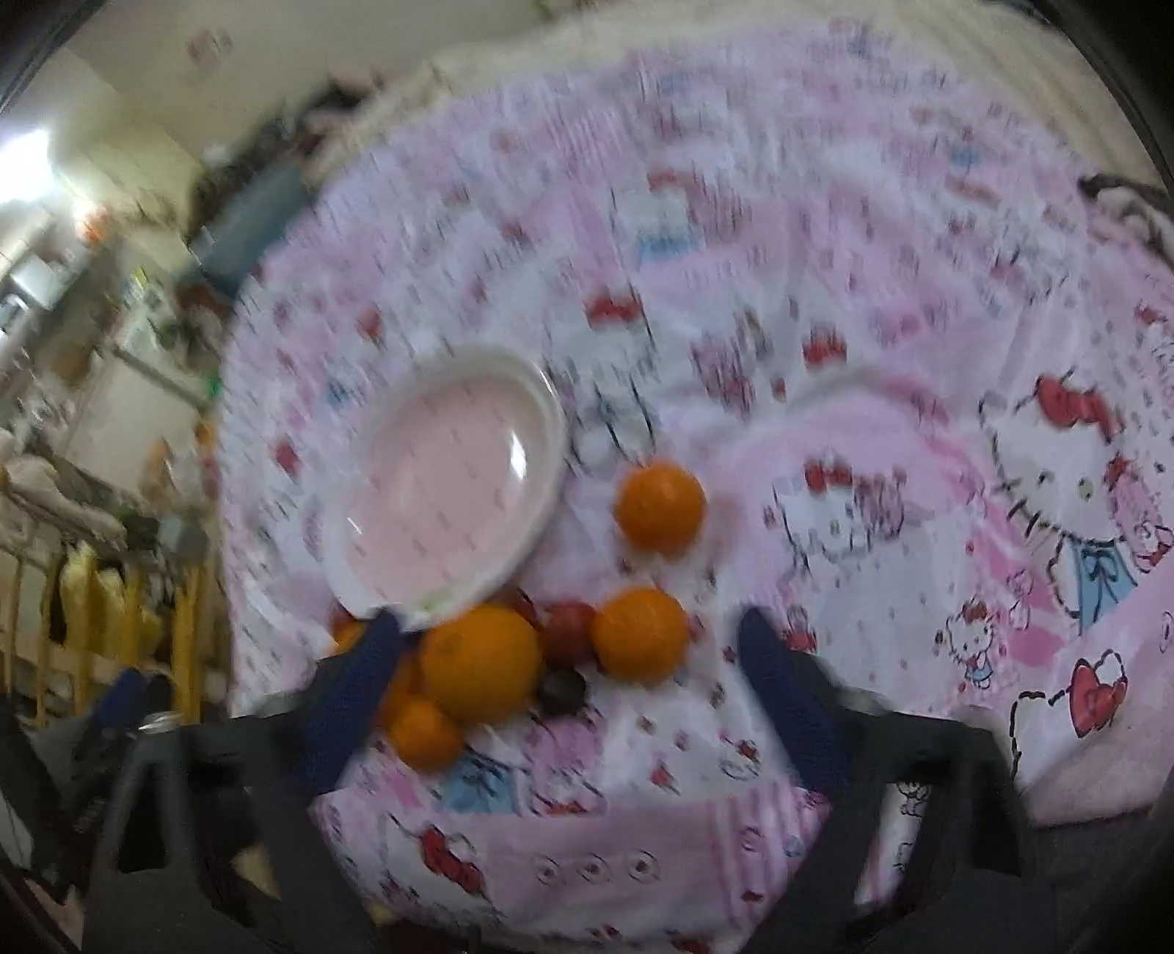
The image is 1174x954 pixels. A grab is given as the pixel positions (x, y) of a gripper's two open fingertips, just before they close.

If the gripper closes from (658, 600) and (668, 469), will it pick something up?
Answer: No

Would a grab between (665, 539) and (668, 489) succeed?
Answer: No

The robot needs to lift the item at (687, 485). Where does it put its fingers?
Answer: [[619, 559], [712, 466]]

